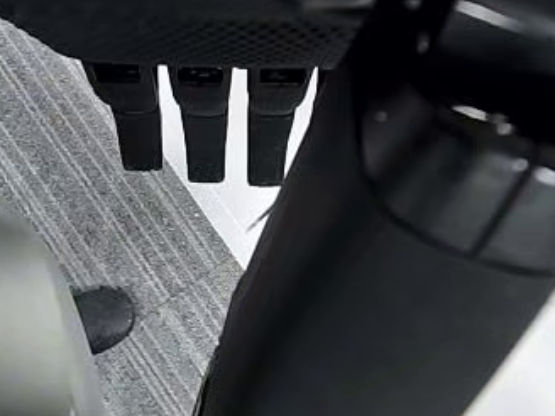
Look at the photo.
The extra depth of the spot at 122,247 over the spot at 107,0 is 51.4 centimeters.
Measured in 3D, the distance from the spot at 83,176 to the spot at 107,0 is 56.2 centimeters.
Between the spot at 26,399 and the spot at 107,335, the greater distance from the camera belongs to the spot at 107,335.
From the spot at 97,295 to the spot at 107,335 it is 4.6 centimeters.
